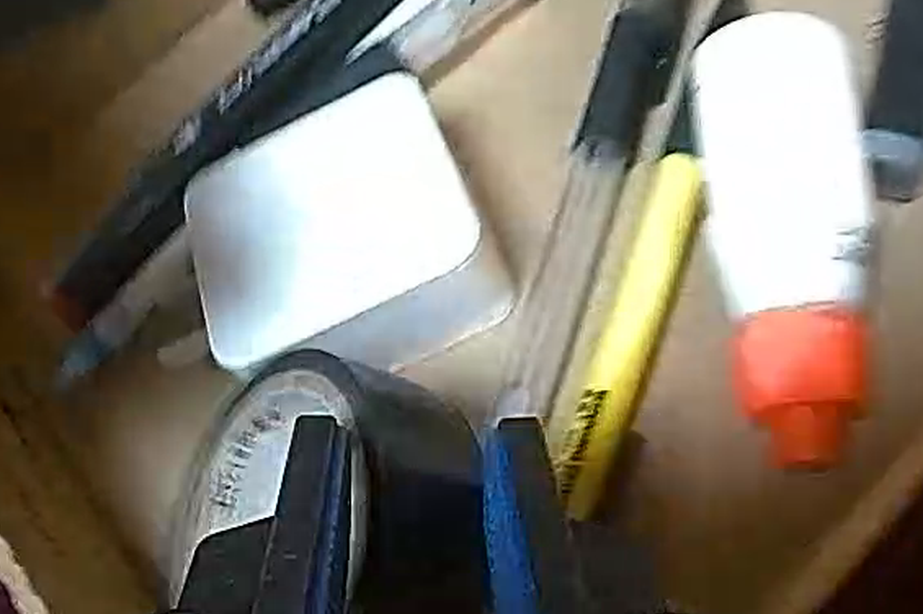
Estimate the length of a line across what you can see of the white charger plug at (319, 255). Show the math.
Real span ≈ 5.2 cm
Endpoints: (201, 310), (468, 186)
Span in the image = √((468 - 201)² + (310 - 186)²) = 294 px
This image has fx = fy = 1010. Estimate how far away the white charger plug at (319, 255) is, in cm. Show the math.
Depth = focal length · real span / span in the image = 1010 · 5.2 / 294 = 17.9 cm
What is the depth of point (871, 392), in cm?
14.7
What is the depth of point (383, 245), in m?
0.17
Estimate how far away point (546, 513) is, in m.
0.10
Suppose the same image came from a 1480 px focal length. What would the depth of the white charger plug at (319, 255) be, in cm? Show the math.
Depth = focal length · real span / span in the image = 1480 · 5.2 / 294 = 26.2 cm
